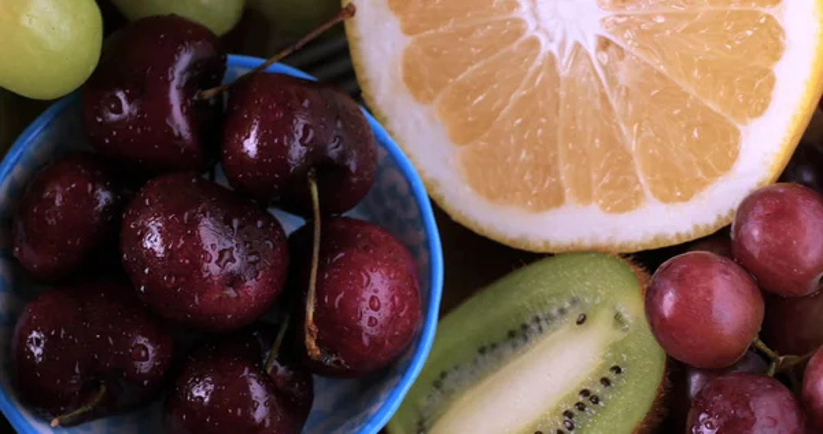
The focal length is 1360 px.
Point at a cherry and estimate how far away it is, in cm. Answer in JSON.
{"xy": [202, 253], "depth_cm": 19.5}
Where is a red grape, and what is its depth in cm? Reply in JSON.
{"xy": [704, 309], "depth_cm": 21.6}
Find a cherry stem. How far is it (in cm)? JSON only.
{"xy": [313, 272], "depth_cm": 19.7}
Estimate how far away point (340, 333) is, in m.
0.205
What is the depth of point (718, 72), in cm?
24.3
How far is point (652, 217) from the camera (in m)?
0.248
